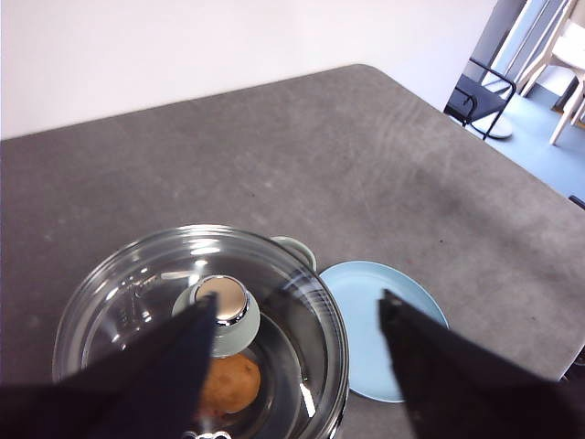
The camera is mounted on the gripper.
- Robot, how far forward along the gripper's axis is the lid at (137, 294) from your fingertips? [inches]
= 9.1
- What's the left-right separation from the fingertips to the lid at (137, 294)? [inches] Count left as positive.
= 6.0
